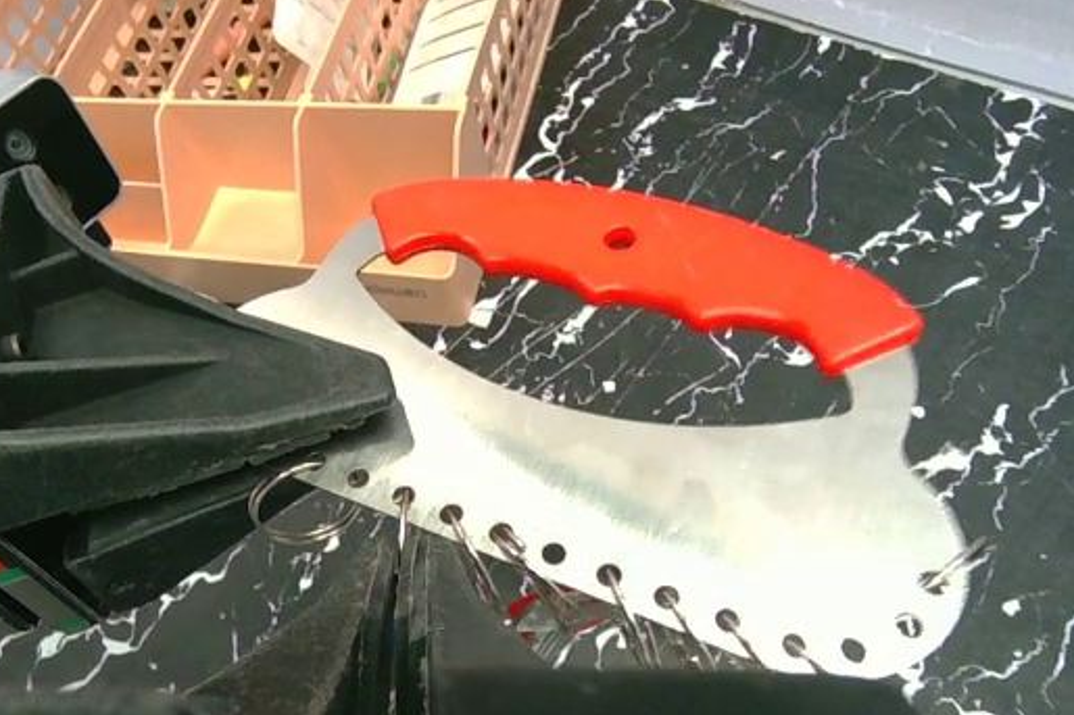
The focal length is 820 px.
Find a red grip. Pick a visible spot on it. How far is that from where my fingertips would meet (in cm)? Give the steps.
Where the fingertips would meet: pixel (401, 552), depth ≈ 14.9 cm
Red grip: pixel (701, 265), depth ≈ 16.3 cm
Ahead = object depth - fingertip depth = 16.3 - 14.9 = 1.4 cm
Right of the fingertips ≈ 5.9 cm
Down from the fingertips ≈ -5.6 cm
Straight-line distance = √(ahead² + right² + down²) = √(1.4² + 5.9² + (-5.6)²) = 8.3 cm
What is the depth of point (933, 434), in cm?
35.6
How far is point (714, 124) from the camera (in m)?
0.455
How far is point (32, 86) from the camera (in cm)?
22.3
